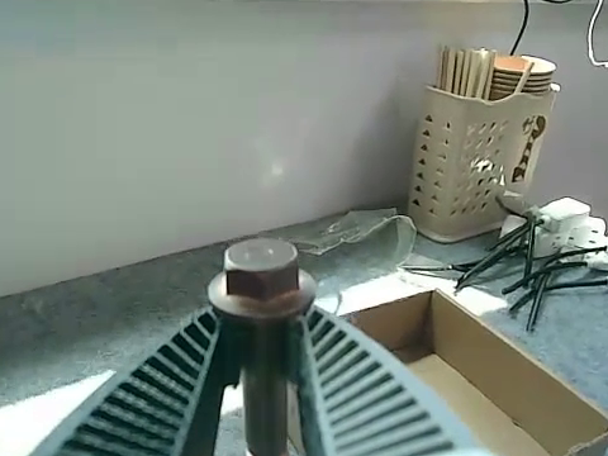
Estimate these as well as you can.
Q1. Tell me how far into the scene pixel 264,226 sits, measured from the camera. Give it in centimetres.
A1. Roughly 61.8 cm from the viewpoint.

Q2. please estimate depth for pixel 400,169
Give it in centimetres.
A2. I'd estimate 71.7 cm.

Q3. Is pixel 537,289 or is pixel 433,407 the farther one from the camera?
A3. Pixel 537,289, it's more distant.

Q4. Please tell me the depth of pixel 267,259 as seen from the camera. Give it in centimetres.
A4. Roughly 11.2 cm from the viewpoint.

